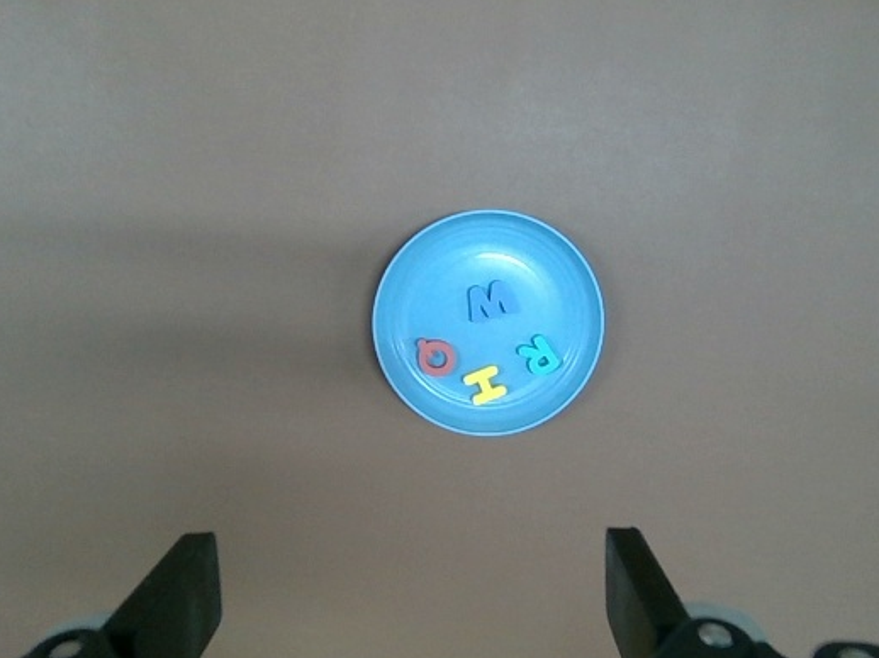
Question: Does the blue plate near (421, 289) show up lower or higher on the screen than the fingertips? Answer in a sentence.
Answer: In the photo, the blue plate near (421, 289) appears higher than the fingertips.

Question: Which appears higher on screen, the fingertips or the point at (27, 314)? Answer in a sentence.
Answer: The point at (27, 314) is higher in the 2D image.

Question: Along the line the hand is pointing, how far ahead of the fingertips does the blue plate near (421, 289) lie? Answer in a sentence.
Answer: The forward offset of the blue plate near (421, 289) from the gripper's fingertips along the tool axis is 41.1 centimeters.

